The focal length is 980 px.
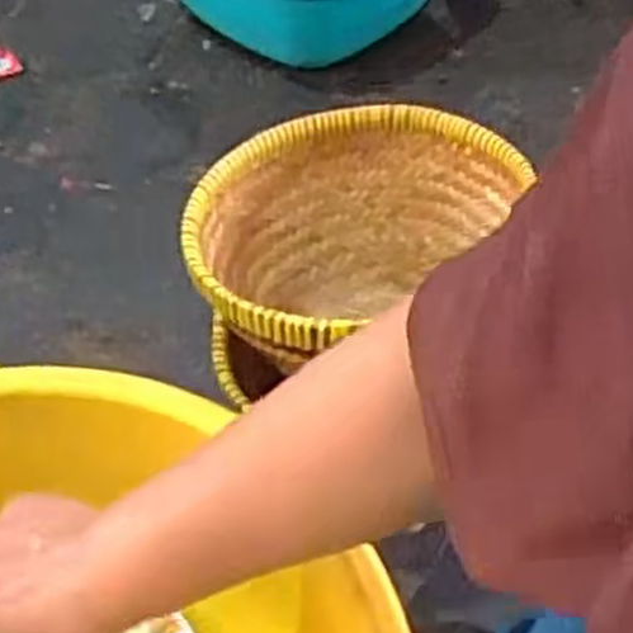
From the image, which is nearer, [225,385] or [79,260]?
[225,385]

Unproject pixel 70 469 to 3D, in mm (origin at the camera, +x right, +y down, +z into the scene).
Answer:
(-151, 94, 629)

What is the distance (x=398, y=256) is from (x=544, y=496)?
0.43 m

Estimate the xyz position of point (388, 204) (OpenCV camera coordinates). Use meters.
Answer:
(0.051, -0.078, 0.683)

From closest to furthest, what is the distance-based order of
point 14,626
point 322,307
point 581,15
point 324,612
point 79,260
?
point 14,626 < point 324,612 < point 322,307 < point 79,260 < point 581,15

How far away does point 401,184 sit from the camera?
2.217 feet

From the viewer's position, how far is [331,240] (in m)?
0.69

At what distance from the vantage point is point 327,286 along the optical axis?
2.244 ft

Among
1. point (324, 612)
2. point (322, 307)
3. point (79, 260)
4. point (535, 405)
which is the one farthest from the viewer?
point (79, 260)

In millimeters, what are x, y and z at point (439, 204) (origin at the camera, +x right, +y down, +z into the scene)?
(85, -77, 668)

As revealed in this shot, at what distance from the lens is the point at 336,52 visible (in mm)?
1102

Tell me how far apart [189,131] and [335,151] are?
430 mm

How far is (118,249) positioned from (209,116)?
0.23 metres

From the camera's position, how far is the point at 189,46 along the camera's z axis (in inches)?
45.89

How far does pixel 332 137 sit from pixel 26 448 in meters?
0.28

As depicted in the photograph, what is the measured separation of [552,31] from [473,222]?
0.72m

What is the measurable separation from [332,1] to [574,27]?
406mm

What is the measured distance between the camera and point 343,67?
3.724ft

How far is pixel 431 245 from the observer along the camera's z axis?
68.6 centimetres

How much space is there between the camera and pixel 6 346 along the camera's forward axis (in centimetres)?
86.3

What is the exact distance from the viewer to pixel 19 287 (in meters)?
0.89

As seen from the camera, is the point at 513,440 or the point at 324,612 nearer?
the point at 513,440

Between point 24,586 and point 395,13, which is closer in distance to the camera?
point 24,586
